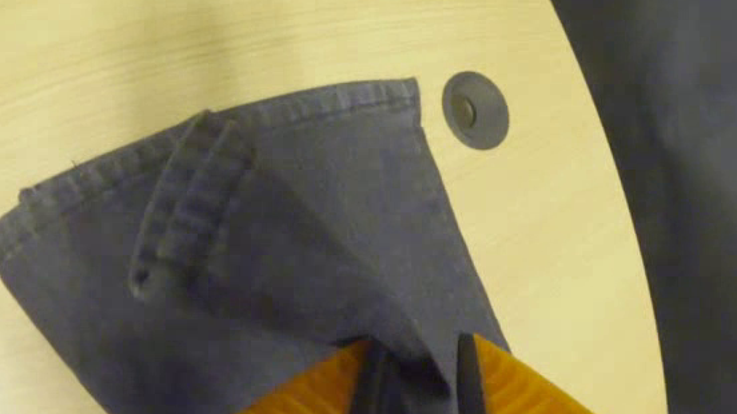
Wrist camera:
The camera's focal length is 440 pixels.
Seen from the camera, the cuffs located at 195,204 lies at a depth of 182 mm.
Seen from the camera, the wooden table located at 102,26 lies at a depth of 172 mm.
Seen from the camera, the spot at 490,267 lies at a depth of 266 mm.
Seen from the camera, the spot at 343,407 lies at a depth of 100 mm.
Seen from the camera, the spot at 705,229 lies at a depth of 388 mm.
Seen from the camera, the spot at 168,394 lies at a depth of 163 mm.
